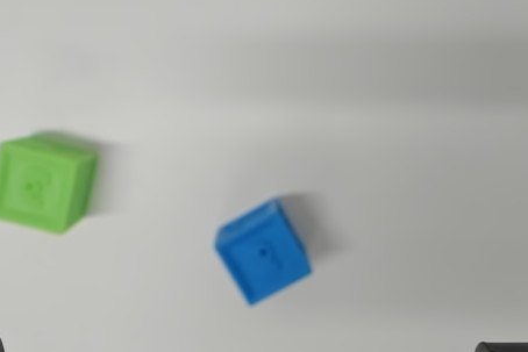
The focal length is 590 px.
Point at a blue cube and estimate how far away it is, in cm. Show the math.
Location: (261, 250)
Endpoints: (243, 216), (283, 287)
Size in pixels = √((283 - 243)² + (287 - 216)²) = 81 px
Real size ≈ 6.2 cm
Depth = focal length · real size / size in pixels = 590 · 6.2 / 81 = 45.2 cm
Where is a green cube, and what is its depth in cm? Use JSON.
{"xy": [44, 177], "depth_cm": 41.6}
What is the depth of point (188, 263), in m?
0.475
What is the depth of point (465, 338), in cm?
47.9
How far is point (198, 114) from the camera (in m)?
0.453
